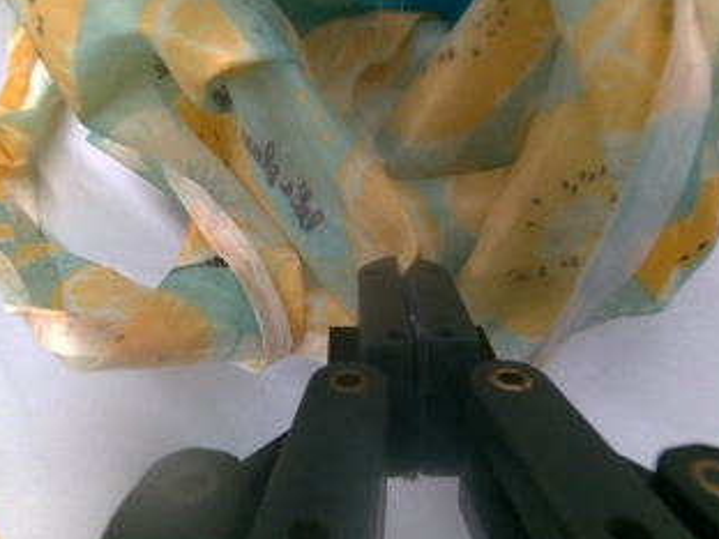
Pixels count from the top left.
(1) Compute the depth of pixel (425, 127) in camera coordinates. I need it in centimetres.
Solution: 12.8
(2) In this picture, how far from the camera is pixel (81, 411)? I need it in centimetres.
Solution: 17.5
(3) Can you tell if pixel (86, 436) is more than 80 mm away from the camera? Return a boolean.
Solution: True
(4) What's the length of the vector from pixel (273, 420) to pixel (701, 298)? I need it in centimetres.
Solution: 13.2
